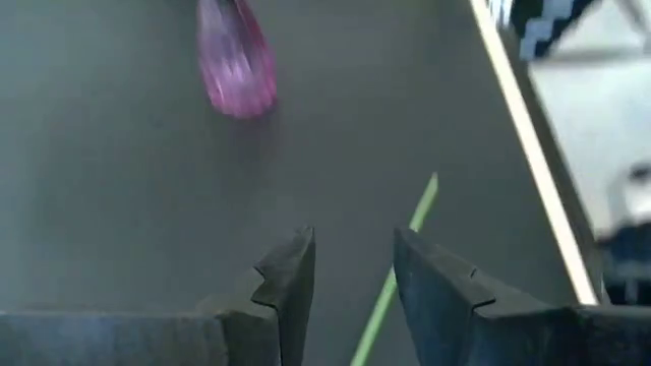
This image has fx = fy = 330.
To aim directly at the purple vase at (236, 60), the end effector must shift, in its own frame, up.
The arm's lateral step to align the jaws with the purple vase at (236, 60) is 9 cm left.
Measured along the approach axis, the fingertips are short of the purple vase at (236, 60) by 20 cm.
